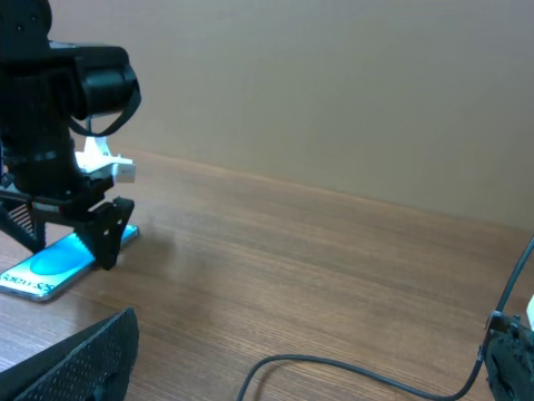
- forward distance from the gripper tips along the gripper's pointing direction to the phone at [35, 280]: 22 centimetres
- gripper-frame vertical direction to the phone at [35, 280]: down
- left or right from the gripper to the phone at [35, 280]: left
